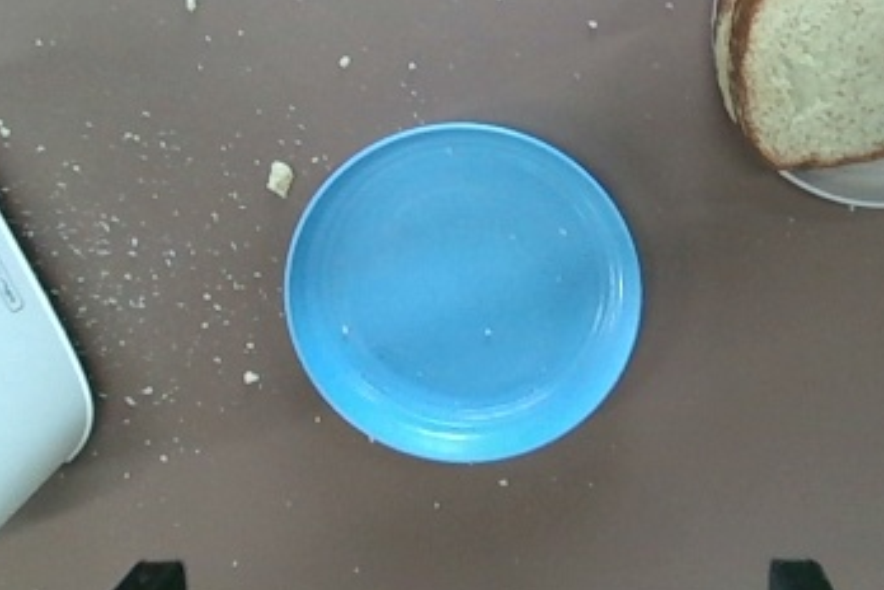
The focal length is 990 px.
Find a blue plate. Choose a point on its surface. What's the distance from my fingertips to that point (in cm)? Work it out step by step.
Where the fingertips would meet: at (482, 582), depth ≈ 16.4 cm
Blue plate: at (461, 291), depth ≈ 56.5 cm
Ahead = object depth - fingertip depth = 56.5 - 16.4 = 40.1 cm
Right of the fingertips ≈ -3.8 cm
Down from the fingertips ≈ -1.6 cm
Distance = sqrt(ahead^2 + right^2 + down^2) = sqrt(40.1^2 + (-3.8)^2 + (-1.6)^2) = 40.3 cm
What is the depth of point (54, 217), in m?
0.553
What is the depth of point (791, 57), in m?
0.481
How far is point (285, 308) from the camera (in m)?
0.542
